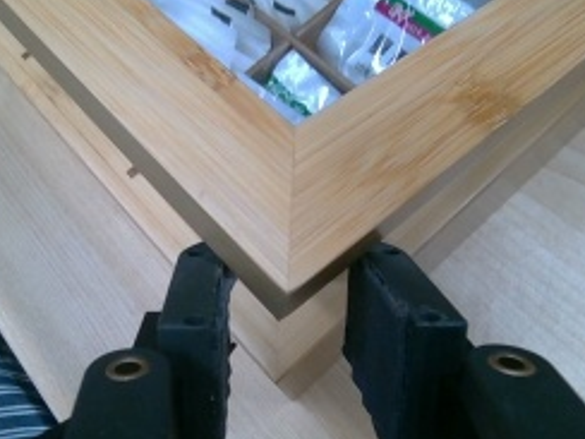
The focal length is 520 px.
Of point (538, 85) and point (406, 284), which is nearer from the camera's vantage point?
point (406, 284)

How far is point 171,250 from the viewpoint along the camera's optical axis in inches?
5.89

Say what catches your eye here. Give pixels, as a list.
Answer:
- lid [219,135]

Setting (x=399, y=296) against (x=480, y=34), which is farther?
(x=480, y=34)

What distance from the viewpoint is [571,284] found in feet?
0.715

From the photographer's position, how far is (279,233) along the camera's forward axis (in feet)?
0.287

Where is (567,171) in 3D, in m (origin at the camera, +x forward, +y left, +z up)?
(0.236, -0.118, 0.020)

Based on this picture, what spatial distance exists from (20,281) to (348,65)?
0.567 feet

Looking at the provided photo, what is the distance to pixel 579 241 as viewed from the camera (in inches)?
8.84

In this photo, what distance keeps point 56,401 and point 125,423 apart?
18.0 centimetres

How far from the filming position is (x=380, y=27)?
0.184 metres

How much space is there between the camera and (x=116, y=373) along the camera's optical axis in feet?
0.220

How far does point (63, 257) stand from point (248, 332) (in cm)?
14.3

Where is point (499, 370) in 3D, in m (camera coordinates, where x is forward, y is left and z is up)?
(0.070, -0.027, -0.020)

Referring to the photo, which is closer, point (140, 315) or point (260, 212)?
point (260, 212)

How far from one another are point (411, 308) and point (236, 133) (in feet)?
0.145

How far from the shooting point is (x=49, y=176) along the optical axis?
0.251 metres

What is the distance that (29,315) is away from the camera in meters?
0.224
